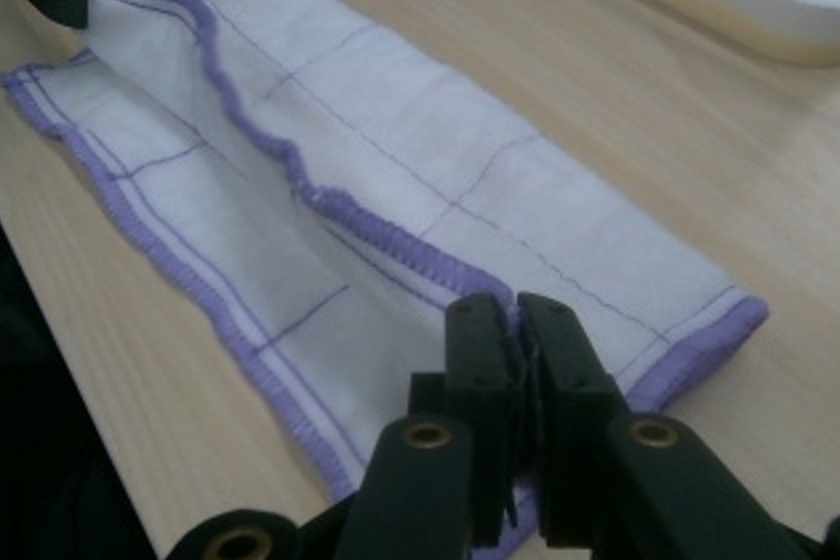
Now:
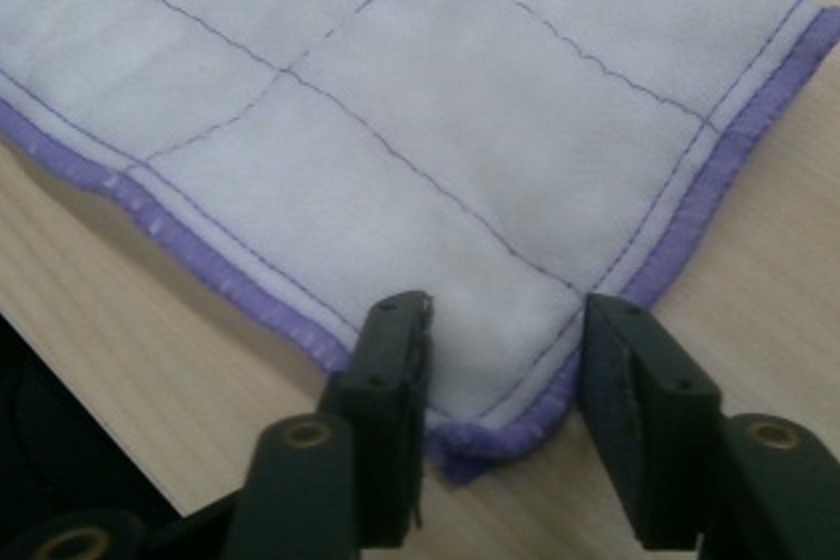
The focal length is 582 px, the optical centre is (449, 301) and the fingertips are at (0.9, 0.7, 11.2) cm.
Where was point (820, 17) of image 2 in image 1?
[745, 300]
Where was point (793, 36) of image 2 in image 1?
[728, 305]
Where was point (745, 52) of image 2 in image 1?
[692, 303]
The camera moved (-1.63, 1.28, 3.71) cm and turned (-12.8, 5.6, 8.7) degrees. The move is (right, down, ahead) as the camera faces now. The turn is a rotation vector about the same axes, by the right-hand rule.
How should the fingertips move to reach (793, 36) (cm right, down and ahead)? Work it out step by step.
Same point in image 1: (728, 305)
Lens distortion: small
With the camera's turn undone = (728, 305) rotated by (12.8, -5.6, -8.7) degrees = (656, 138)
Disparity in x = 656 - 793 = -137 px
Pixels from centre = 656 - 449 = 207 px
Depth = (focal length · move right - pixels from centre · move ahead) / disparity = (582 · (-1.63) - 207 · 3.71) / (-137) = (-948.66 - 767.97) / (-137) = -1716.63 / (-137) = 12.5 cm
Right of the camera = (x - centre x) · depth / focal length = (793 - 449) · 12.5 / 582 = 7.4 cm
Down from the camera = (y - centre y) · depth / focal length = (36 - 301) · 12.5 / 582 = -5.7 cm
From the fingertips = (right, down, depth) - fingertips = (7.4, -5.7, 12.5) - (0.9, 0.7, 11.2) = (6.5, -6.4, 1.3) cm
Is that point where the fingertips would close? no
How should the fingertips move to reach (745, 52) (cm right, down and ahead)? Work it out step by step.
Same point in image 1: (692, 303)
Lens distortion: small
With the camera's turn undone = (692, 303) rotated by (12.8, -5.6, -8.7) degrees = (622, 141)
Disparity in x = 622 - 745 = -123 px
Pixels from centre = 622 - 449 = 173 px
Depth = (focal length · move right - pixels from centre · move ahead) / disparity = (582 · (-1.63) - 173 · 3.71) / (-123) = (-948.66 - 641.83) / (-123) = -1590.49 / (-123) = 12.9 cm
Right of the camera = (x - centre x) · depth / focal length = (745 - 449) · 12.9 / 582 = 6.6 cm
Down from the camera = (y - centre y) · depth / focal length = (52 - 301) · 12.9 / 582 = -5.5 cm
From the fingertips = (right, down, depth) - fingertips = (6.6, -5.5, 12.9) - (0.9, 0.7, 11.2) = (5.7, -6.2, 1.7) cm
Is that point where the fingertips would close? no
